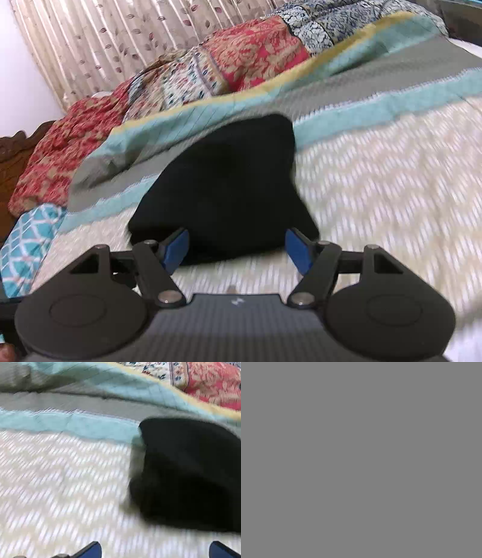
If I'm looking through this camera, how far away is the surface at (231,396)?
53.8 cm
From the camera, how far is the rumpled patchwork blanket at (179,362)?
51.1 cm
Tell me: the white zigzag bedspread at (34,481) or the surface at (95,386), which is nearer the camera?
The white zigzag bedspread at (34,481)
